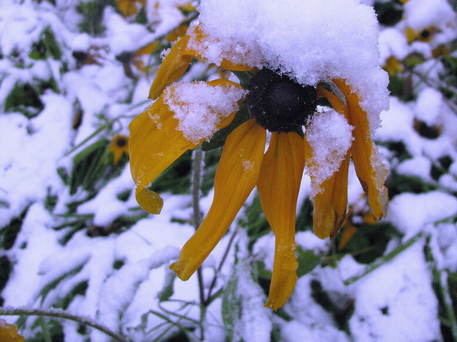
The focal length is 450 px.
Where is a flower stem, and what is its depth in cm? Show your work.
Location: (197, 210)
Opposite edges: (197, 147), (201, 318)
Span in pixels = √((201 - 197)² + (318 - 147)²) = 171 px
Actual span ≈ 5.5 cm
Depth = focal length × actual span / span in pixels = 450 × 5.5 / 171 = 14.5 cm
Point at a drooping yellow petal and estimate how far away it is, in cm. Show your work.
Location: (282, 209)
Opposite edges: (278, 308), (282, 132)
Span in pixels = √((282 - 278)² + (308 - 132)²) = 176 px
Actual span ≈ 4.4 cm
Depth = focal length × actual span / span in pixels = 450 × 4.4 / 176 = 11.3 cm
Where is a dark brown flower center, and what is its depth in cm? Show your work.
Location: (279, 101)
Opposite edges: (248, 88), (311, 114)
Span in pixels = √((311 - 248)² + (114 - 88)²) = 68 px
Actual span ≈ 1.6 cm
Depth = focal length × actual span / span in pixels = 450 × 1.6 / 68 = 10.6 cm
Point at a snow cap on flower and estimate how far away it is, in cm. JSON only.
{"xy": [293, 30], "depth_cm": 9.8}
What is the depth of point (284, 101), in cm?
10.6
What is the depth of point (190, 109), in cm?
10.4
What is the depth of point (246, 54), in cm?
10.5
